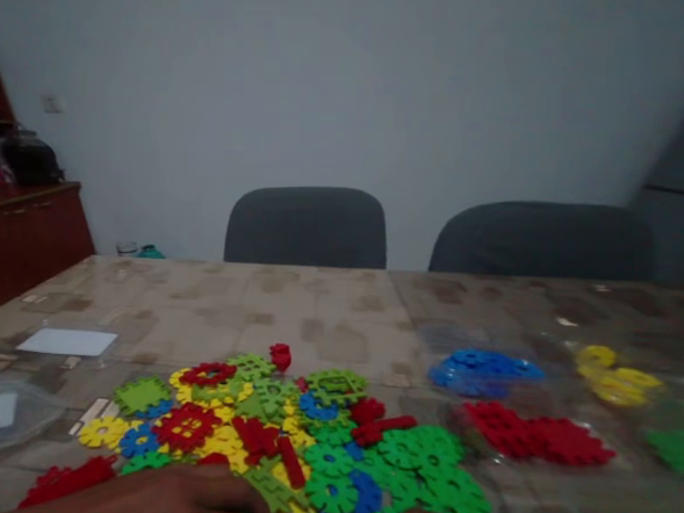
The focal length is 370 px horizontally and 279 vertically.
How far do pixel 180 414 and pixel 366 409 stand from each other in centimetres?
18.0

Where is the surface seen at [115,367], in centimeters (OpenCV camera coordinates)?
(-26.9, 17.5, 37.4)

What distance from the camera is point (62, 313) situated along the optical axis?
0.464 metres

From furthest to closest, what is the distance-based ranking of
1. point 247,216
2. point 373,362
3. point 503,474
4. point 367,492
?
1. point 247,216
2. point 373,362
3. point 503,474
4. point 367,492

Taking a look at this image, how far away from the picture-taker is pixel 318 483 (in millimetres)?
265

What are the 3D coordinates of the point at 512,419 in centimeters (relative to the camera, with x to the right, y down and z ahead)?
(15.2, 20.0, 36.8)

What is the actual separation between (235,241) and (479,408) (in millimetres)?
733

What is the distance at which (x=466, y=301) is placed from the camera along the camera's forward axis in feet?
2.218

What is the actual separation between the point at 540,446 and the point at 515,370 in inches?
5.59

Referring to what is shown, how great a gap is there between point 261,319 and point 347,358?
0.498 ft

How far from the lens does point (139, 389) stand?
0.338 m

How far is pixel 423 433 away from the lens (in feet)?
1.129

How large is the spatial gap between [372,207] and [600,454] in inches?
29.01

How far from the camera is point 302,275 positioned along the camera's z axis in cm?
71.3

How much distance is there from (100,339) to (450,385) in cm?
44.0

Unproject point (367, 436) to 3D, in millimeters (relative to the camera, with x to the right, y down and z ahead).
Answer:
(21, 212, 321)

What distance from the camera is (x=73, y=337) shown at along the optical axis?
0.414 m

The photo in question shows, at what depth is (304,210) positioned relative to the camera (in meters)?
0.932

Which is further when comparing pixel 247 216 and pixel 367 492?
pixel 247 216

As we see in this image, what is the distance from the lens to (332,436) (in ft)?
1.041

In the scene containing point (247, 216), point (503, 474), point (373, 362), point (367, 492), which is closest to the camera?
point (367, 492)

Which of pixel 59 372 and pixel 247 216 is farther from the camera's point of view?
pixel 247 216
